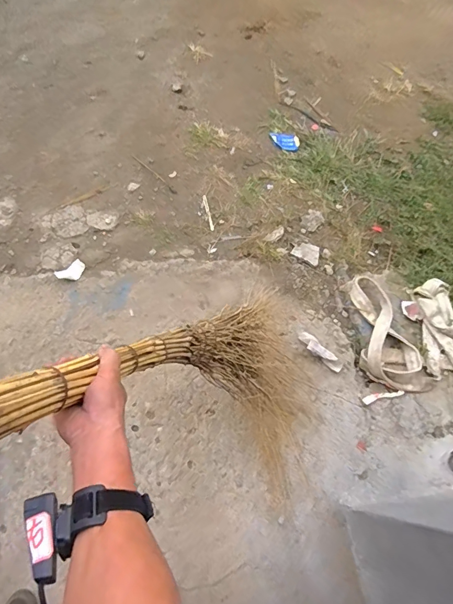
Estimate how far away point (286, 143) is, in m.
1.744
